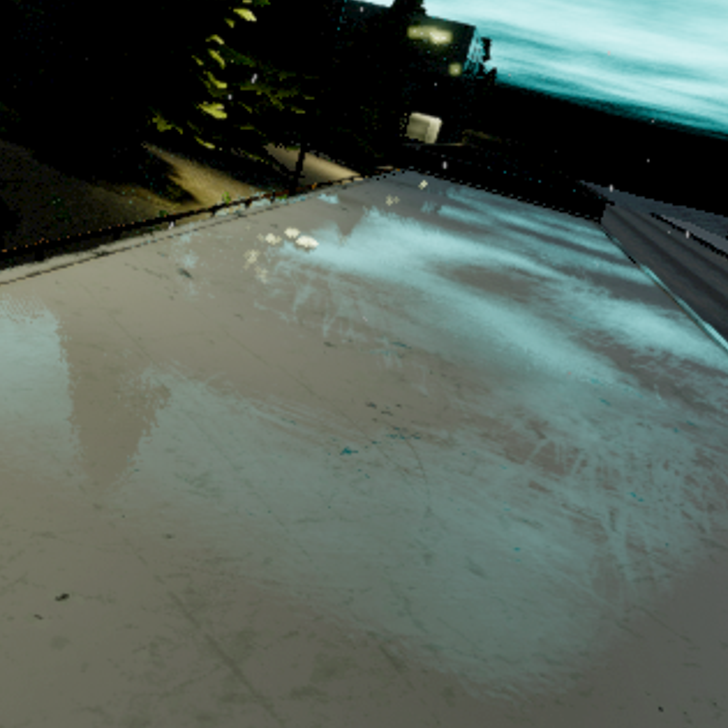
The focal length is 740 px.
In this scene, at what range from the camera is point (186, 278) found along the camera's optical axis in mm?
2360

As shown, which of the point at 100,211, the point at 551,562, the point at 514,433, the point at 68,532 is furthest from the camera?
the point at 100,211

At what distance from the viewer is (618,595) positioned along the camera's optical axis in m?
1.42

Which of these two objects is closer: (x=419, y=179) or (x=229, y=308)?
(x=229, y=308)

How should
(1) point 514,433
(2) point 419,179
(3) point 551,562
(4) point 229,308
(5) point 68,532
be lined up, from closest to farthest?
1. (5) point 68,532
2. (3) point 551,562
3. (1) point 514,433
4. (4) point 229,308
5. (2) point 419,179

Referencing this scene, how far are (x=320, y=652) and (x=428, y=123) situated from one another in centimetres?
7172

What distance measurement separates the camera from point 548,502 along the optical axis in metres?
1.67

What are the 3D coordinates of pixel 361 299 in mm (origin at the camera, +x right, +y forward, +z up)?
(-18, 2754, 253)

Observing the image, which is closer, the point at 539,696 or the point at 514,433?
the point at 539,696

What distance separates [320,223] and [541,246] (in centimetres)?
229

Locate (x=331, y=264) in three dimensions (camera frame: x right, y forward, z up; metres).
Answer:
(-0.15, 3.15, 0.44)

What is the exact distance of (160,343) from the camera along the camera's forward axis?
1808 mm

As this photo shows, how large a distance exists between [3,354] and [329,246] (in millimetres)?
2159

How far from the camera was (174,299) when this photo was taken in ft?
7.01

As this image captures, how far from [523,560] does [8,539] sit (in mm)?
859

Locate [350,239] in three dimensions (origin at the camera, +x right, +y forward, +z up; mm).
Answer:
(-81, 3816, 662)

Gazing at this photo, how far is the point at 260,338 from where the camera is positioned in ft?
6.72

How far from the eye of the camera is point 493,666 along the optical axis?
1.14m

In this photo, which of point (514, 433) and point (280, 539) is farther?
point (514, 433)

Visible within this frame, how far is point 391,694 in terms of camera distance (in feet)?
3.37

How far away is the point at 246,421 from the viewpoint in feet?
5.15

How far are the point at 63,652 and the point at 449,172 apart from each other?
34.9 feet

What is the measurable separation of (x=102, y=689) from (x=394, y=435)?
951 millimetres
